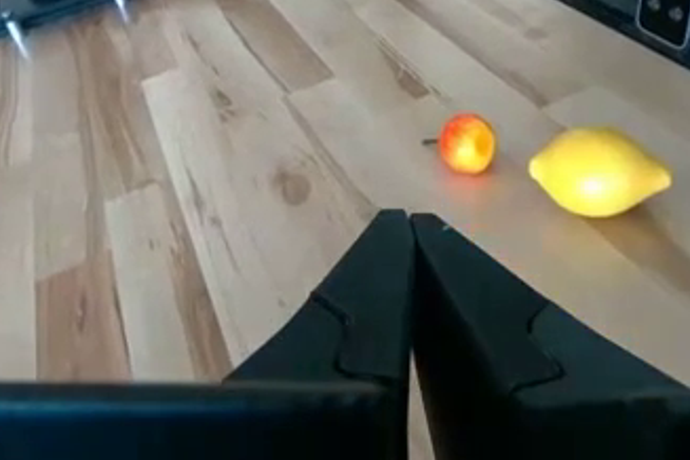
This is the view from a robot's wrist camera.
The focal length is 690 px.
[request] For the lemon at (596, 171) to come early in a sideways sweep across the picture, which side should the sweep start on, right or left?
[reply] right
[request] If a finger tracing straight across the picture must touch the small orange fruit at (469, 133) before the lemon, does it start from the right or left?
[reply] left
